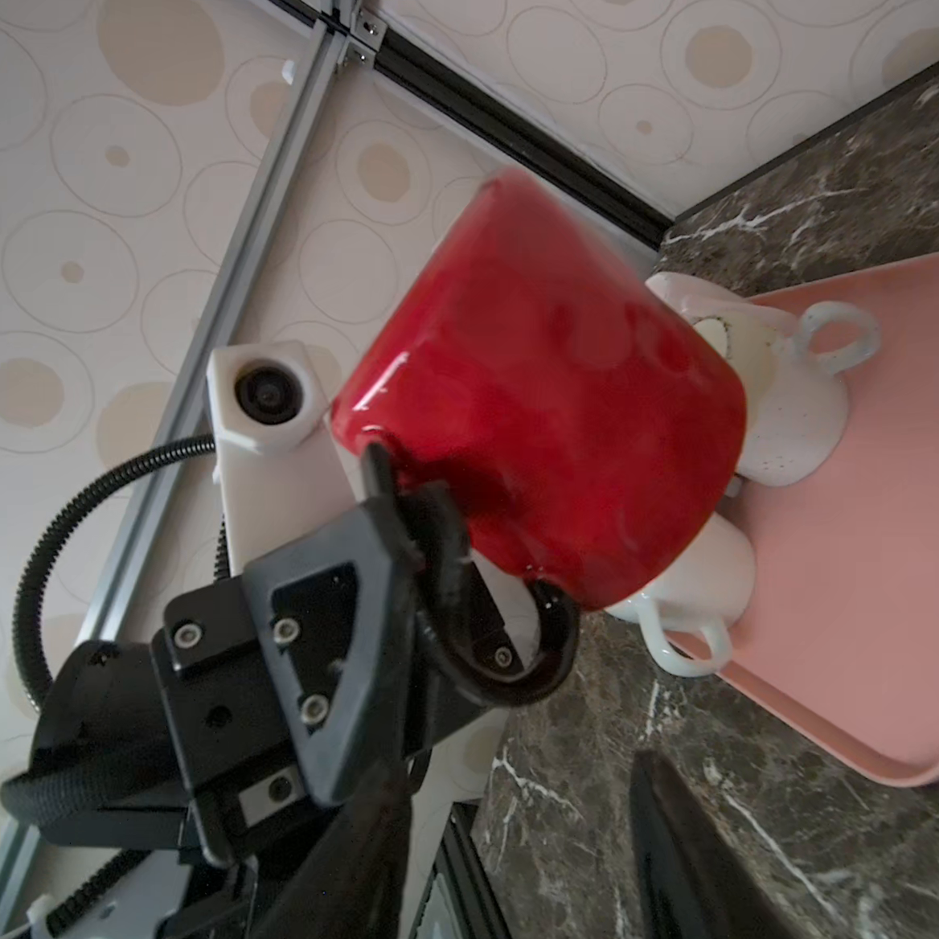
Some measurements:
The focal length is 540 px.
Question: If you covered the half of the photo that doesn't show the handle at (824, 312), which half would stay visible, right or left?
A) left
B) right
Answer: B

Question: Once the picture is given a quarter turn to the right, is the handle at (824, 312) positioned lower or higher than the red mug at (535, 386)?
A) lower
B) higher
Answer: A

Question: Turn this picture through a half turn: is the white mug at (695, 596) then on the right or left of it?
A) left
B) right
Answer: A

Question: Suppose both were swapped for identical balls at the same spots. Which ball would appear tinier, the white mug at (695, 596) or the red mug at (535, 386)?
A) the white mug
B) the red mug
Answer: A

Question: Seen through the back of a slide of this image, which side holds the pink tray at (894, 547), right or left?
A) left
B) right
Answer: A

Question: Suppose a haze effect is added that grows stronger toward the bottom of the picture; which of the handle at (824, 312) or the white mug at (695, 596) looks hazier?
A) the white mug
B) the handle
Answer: A

